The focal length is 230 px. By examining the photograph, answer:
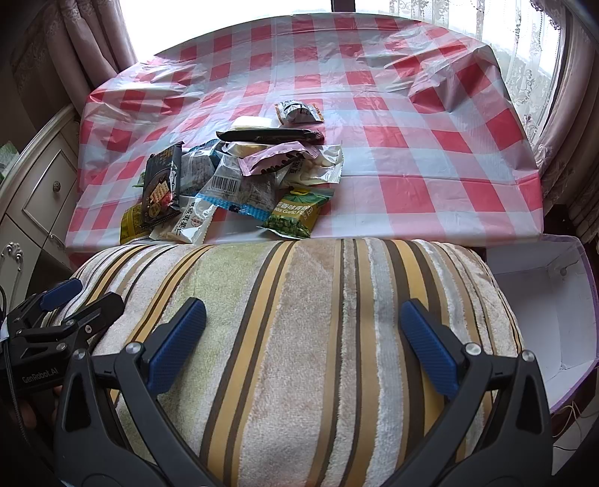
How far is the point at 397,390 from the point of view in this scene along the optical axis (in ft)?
0.247

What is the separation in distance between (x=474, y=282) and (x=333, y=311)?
10.2cm

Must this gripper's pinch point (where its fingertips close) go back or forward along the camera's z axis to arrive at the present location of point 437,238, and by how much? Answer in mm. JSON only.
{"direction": "forward", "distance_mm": 68}

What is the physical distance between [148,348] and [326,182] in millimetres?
203

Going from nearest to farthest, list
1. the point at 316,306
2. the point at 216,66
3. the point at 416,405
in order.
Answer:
the point at 416,405
the point at 316,306
the point at 216,66

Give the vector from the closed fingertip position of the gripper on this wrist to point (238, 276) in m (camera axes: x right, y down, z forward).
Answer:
(-0.040, -0.011, 0.003)

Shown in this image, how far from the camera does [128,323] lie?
105 mm

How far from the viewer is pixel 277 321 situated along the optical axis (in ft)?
0.345

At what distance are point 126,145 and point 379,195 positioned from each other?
21.52 inches

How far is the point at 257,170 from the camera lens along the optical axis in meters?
0.220

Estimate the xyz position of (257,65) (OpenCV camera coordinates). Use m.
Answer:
(-0.114, -0.414, 0.452)

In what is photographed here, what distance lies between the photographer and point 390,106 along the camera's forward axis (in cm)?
34.1

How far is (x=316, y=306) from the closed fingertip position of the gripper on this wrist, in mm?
19

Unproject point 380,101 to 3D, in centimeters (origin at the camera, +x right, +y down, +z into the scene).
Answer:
(13.9, -24.0, 35.4)

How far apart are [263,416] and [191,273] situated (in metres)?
0.101

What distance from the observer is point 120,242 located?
0.748ft

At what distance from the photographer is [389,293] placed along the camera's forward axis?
0.114 metres

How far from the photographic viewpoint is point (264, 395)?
7.6 cm

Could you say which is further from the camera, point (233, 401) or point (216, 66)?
point (216, 66)

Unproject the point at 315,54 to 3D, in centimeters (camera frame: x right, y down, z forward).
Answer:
(2.7, -43.0, 43.2)

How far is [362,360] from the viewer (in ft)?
0.289

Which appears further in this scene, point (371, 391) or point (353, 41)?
point (353, 41)

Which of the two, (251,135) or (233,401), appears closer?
(233,401)

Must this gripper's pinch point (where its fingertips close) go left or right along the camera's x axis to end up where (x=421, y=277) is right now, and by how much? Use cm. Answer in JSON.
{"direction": "right", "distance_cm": 6.9}

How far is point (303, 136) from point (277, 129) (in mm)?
33

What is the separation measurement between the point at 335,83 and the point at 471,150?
0.295 meters

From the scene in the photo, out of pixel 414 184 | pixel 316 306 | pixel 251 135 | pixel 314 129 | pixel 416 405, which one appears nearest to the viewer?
pixel 416 405
